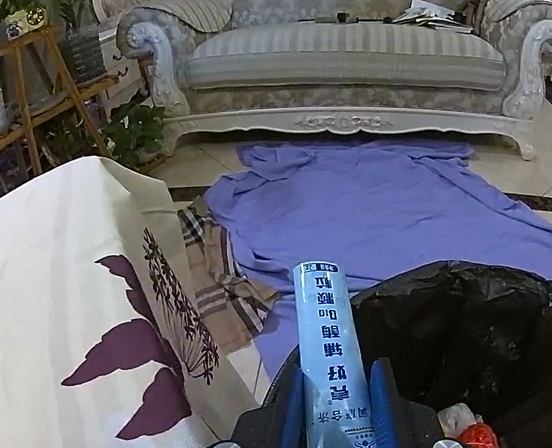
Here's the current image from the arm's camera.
Q1. how far away is the blue tube at (331, 354) from the camera in this shot
(in inches) Digits only.
A1. 4.6

Q2. Is the spot at pixel (282, 335) less than 60 inches away from where the picture was taken? (yes/no)
A2. yes

Q3. Please report the distance between the lens and the spot at pixel (71, 139). (in inches) Digits only.
A3. 51.6

Q4. Checking: how far is the spot at pixel (418, 375) from my camera right now? (in inches) Digits only.
A4. 11.3

Q5. Is the spot at pixel (391, 437) nearer the camera than the spot at pixel (377, 263), or is it the reverse?
A5. spot at pixel (391, 437)

